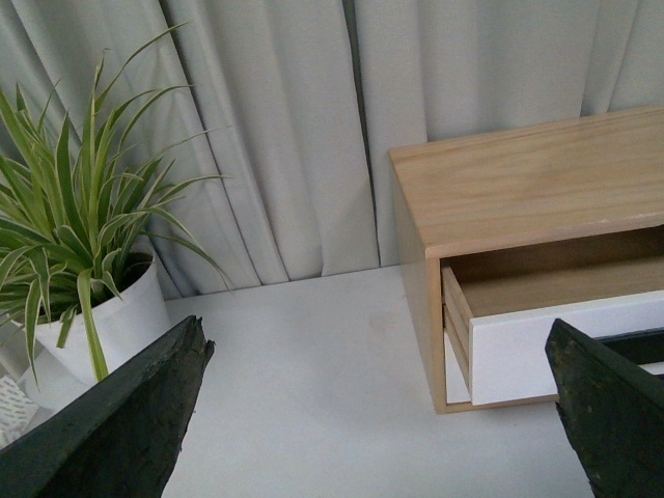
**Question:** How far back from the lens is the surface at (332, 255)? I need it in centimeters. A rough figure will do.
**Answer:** That's 68 cm.

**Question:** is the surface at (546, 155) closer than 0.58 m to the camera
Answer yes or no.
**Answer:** Yes.

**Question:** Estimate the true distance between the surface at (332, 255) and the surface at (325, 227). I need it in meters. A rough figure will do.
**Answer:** roughly 0.06 m

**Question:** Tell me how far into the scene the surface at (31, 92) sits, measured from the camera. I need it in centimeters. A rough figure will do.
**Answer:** 51 cm or so.

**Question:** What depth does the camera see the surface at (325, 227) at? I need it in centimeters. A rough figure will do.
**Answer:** The depth is 64 cm.

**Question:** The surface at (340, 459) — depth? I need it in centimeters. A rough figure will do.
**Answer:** Somewhere near 42 cm.

